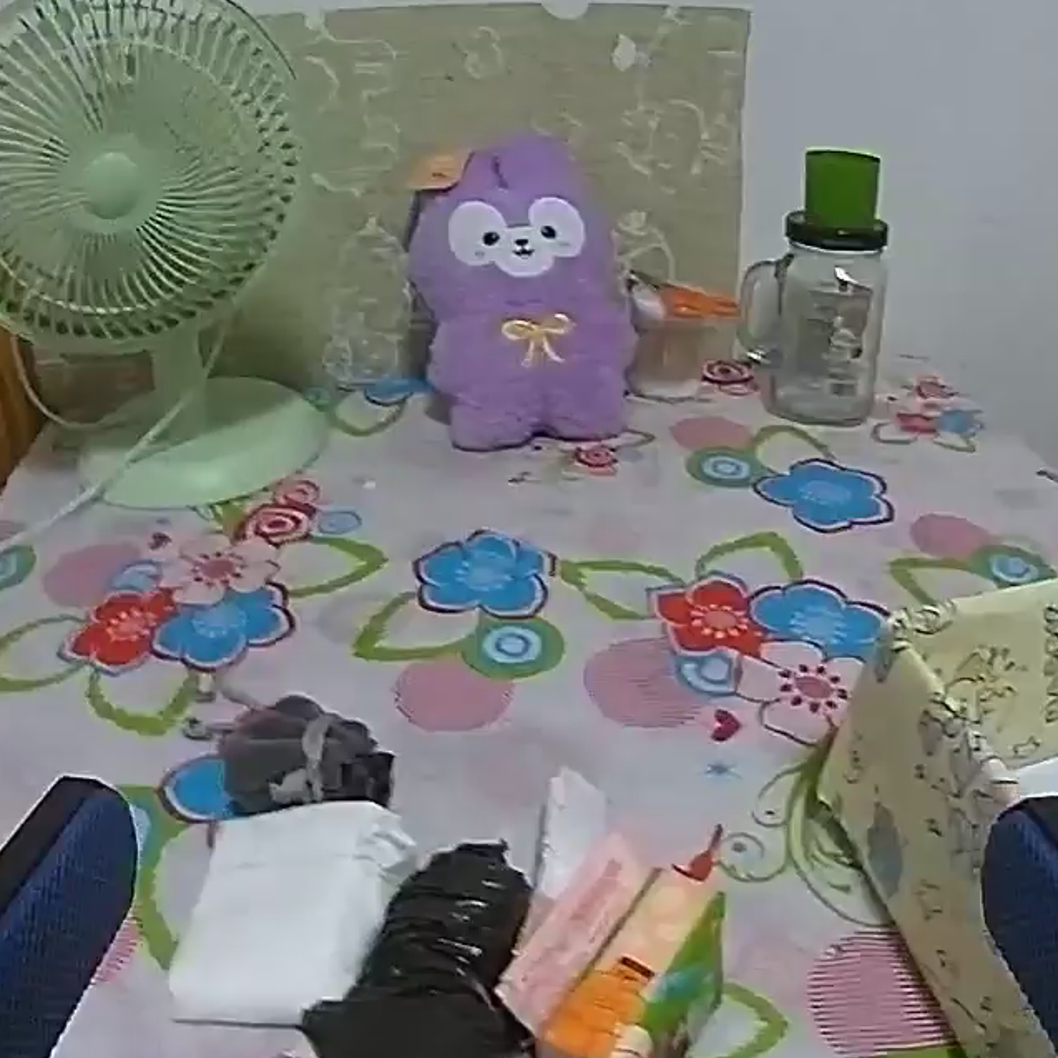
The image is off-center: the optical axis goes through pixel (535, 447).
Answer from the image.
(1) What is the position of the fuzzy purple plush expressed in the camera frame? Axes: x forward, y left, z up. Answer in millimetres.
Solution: (658, 29, 164)
